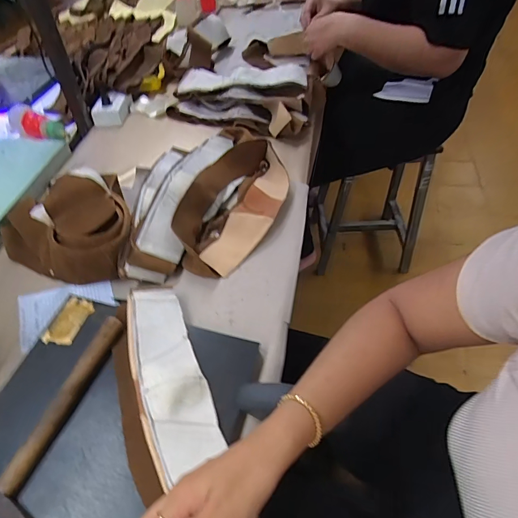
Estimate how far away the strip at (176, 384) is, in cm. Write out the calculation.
Opposite edges: (130, 294), (183, 475)
True size ≈ 23.8 cm
Size in the image = sqrt((183 - 130)^2 + (475 - 294)^2) = 189 px
Focal length ≈ 380 px
Distance from the camera = focal length * true size / size in the image = 380 * 23.8 / 189 = 47.9 cm
